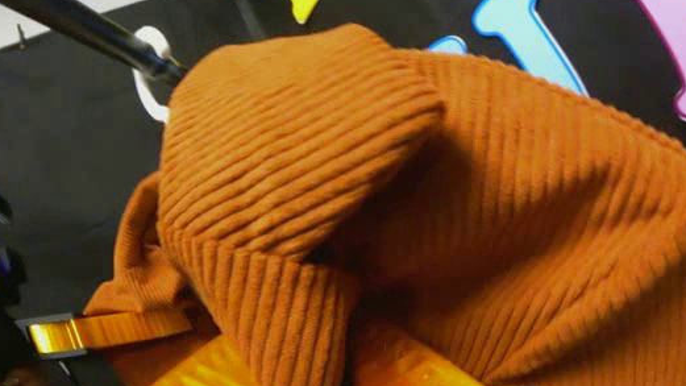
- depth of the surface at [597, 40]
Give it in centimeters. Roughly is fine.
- 43cm
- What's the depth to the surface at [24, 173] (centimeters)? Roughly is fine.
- 108cm
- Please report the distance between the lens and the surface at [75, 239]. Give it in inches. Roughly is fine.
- 44in
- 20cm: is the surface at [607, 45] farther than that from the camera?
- yep
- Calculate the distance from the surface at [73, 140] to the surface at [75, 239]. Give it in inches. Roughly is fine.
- 14in
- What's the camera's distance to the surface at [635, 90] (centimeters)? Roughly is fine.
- 42cm
